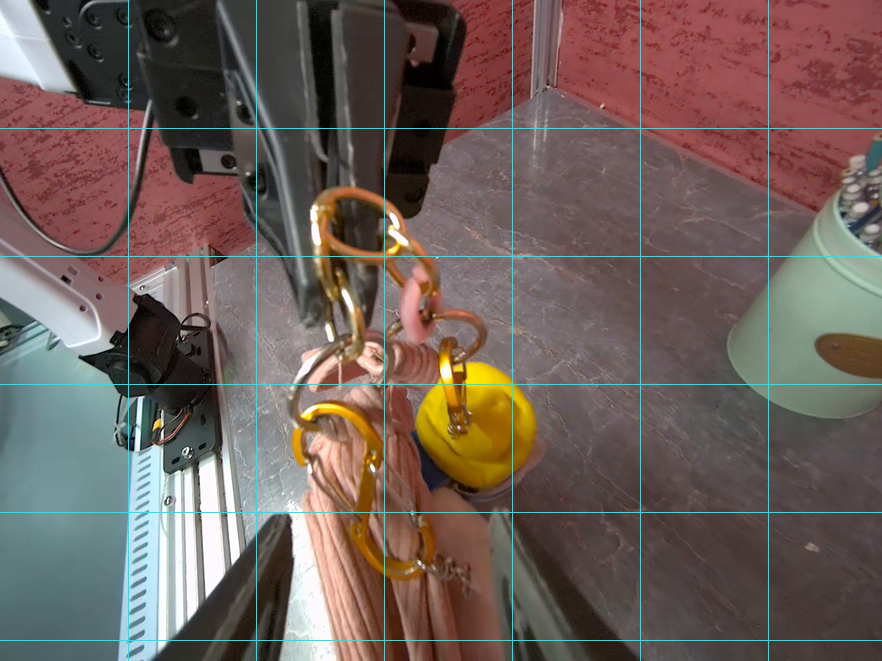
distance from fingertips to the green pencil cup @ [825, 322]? Approximately 35.4 centimeters
